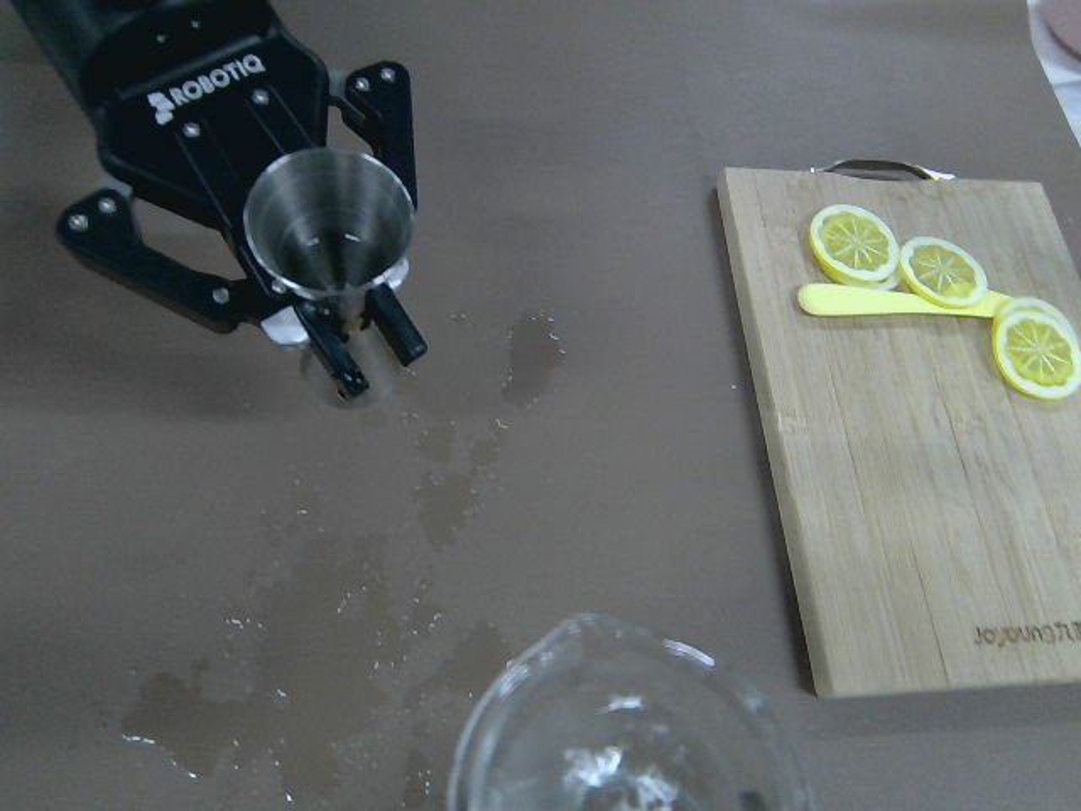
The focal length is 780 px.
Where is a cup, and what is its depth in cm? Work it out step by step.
Position in the image: (635, 702)
Endpoints: (472, 713), (769, 713)
Apparent size = 769 - 472 = 297 px
True size: about 14.7 cm
Depth = focal length * true size / apparent size = 780 * 14.7 / 297 = 38.6 cm
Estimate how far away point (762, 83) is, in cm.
58.2
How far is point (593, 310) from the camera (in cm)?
47.6
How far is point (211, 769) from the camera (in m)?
0.345
